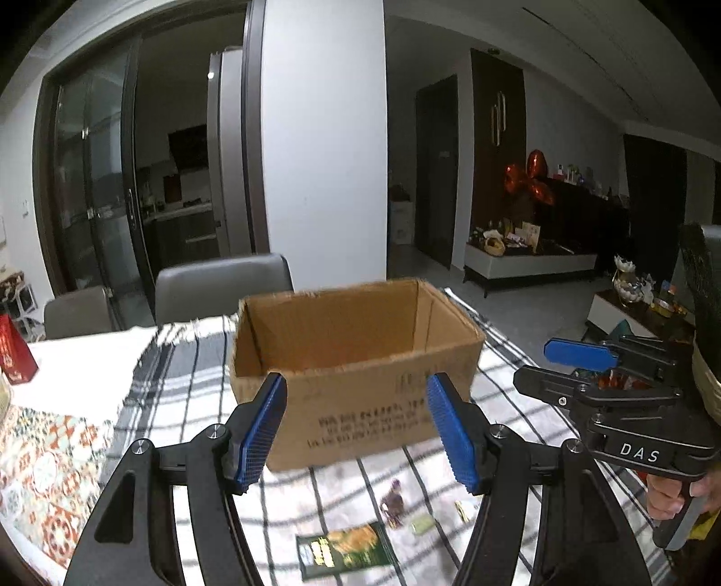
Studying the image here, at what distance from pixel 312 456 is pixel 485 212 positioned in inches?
101.08

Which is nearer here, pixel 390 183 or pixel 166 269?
pixel 166 269

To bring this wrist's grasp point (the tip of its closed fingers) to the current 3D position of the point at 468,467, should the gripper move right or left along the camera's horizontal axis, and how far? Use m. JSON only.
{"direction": "right", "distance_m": 0.033}

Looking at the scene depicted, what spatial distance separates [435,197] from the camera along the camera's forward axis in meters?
2.84

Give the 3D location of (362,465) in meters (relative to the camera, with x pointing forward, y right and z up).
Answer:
(0.279, 0.006, -0.181)

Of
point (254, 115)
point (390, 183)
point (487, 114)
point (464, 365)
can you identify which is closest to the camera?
point (464, 365)

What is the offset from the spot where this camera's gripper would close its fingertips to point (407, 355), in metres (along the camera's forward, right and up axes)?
(0.091, 0.041, -0.005)

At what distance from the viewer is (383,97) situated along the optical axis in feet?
3.43

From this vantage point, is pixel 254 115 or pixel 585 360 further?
pixel 254 115

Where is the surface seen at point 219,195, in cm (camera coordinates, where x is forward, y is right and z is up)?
(131.0, -76.1, 61.2)

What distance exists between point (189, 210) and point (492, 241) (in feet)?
10.36

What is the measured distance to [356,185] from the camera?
1238 mm

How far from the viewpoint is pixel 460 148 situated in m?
2.18

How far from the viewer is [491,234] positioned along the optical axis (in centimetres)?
210.0

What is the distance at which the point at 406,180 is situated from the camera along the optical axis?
3.33 m

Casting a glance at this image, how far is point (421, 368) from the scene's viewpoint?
23.0 cm

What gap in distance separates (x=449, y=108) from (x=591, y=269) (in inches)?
98.82

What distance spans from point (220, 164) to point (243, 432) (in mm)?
1557

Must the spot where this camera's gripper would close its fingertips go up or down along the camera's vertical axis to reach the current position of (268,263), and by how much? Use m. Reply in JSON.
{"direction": "up", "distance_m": 0.137}

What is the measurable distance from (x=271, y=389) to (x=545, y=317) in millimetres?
2395

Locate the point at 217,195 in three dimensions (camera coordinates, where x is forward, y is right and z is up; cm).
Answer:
(130.7, -77.2, 61.5)

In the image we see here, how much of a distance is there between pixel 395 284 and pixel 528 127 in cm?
287.0

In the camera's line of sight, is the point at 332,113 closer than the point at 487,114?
Yes

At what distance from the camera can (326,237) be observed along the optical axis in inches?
52.20

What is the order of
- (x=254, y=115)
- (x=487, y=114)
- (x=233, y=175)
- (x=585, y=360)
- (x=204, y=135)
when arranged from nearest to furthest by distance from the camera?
(x=585, y=360) < (x=254, y=115) < (x=233, y=175) < (x=487, y=114) < (x=204, y=135)

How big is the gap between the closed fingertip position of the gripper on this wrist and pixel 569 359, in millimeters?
152

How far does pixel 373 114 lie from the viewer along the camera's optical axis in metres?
1.08
